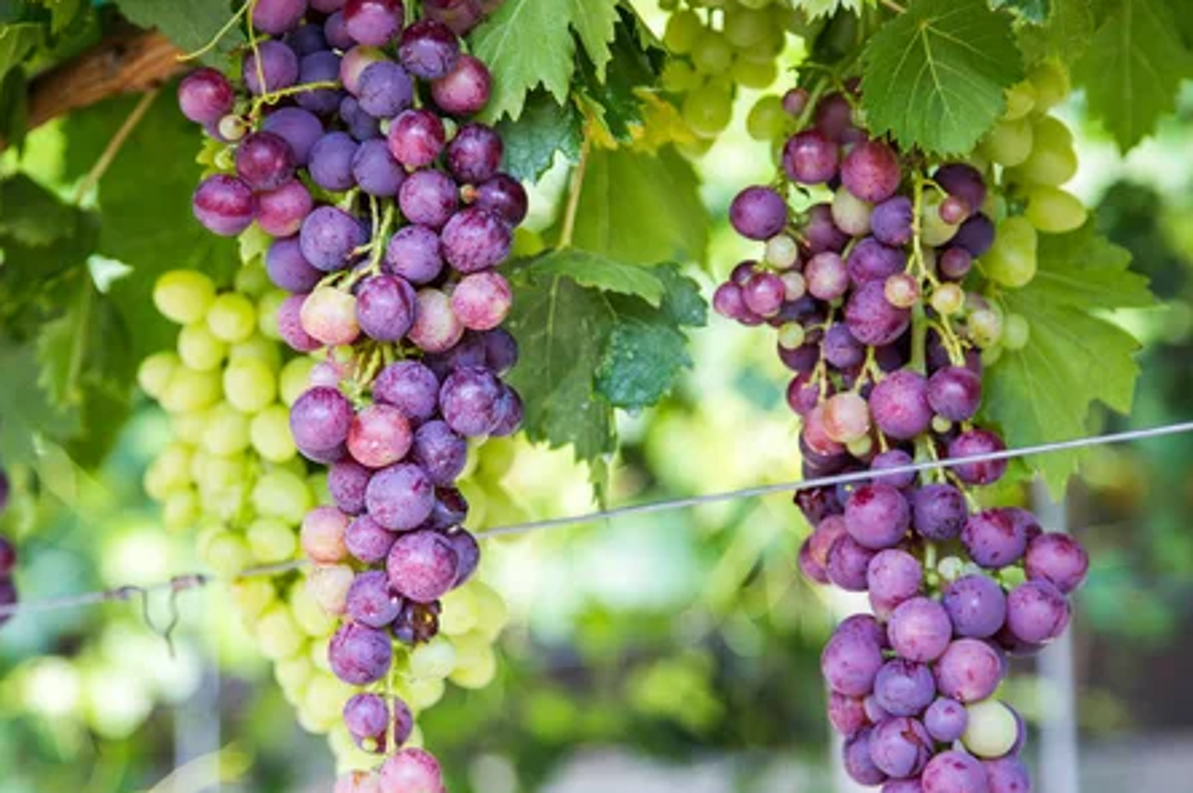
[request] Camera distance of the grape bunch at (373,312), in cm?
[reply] 75.7 centimeters
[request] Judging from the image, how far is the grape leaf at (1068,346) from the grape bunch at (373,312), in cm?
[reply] 27.0 centimeters
